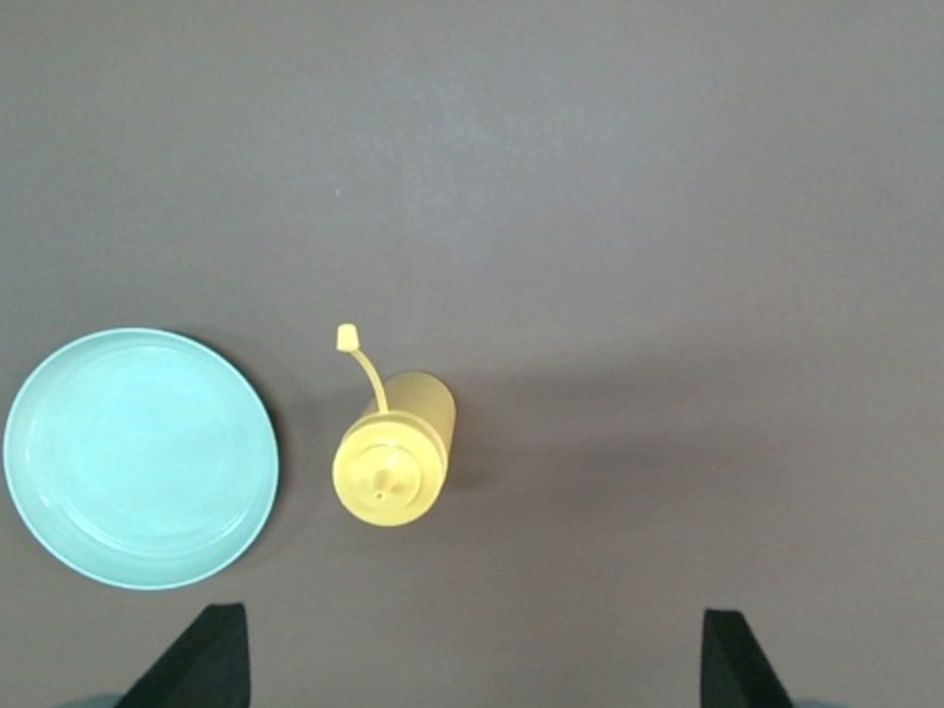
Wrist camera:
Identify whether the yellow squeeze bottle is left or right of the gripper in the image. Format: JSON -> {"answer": "left"}
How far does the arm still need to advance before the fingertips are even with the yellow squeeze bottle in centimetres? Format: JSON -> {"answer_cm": 25.8}
